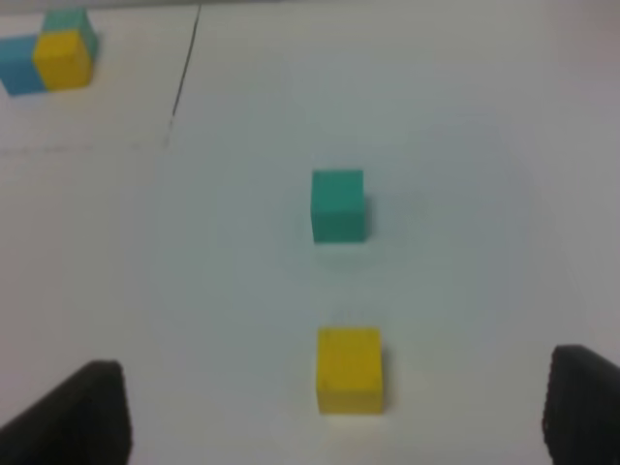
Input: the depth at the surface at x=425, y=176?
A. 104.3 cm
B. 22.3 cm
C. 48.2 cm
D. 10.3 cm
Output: C
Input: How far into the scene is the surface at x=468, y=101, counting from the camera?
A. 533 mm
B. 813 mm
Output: A
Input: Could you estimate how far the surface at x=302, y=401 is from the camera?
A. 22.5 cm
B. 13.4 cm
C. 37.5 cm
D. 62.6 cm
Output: C
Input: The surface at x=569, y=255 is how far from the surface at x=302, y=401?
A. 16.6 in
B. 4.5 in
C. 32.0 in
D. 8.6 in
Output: D
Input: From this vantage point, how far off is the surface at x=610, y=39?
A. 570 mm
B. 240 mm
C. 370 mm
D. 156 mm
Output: A
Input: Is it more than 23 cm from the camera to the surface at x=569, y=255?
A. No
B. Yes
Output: B
